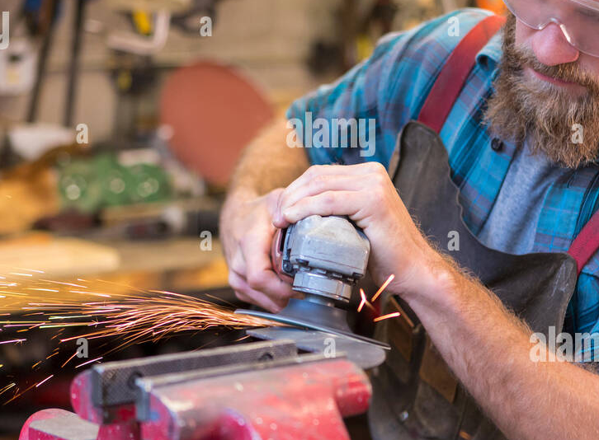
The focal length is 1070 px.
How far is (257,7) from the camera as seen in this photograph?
4.13m

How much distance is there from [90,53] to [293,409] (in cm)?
299

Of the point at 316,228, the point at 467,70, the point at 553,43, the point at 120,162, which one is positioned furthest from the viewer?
the point at 120,162

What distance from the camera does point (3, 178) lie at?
3.36 m

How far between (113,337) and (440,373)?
60.5 inches

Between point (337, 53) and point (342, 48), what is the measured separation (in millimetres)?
101

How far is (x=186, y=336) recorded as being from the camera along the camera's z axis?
3.52 meters

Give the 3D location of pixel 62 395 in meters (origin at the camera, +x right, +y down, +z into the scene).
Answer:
(-0.75, 0.56, 3.45)

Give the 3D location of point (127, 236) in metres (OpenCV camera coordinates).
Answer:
(-0.55, 0.05, 3.44)

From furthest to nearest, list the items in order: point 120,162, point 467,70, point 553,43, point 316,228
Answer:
point 120,162
point 467,70
point 553,43
point 316,228

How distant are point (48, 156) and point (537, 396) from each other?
238 centimetres

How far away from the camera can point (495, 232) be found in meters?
1.66

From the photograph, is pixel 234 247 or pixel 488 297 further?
pixel 234 247

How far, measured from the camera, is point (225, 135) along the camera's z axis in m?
3.71

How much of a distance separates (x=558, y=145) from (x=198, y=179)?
2.23 m

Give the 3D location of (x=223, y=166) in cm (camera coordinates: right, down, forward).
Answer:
(-26, -19, 369)

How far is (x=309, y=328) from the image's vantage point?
3.94ft

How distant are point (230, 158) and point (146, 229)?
421 millimetres

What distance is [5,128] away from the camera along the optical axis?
3.61m

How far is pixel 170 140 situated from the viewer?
3.73 metres

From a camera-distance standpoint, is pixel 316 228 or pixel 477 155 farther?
pixel 477 155

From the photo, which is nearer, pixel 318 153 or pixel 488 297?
pixel 488 297

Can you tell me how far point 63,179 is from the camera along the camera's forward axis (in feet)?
11.2
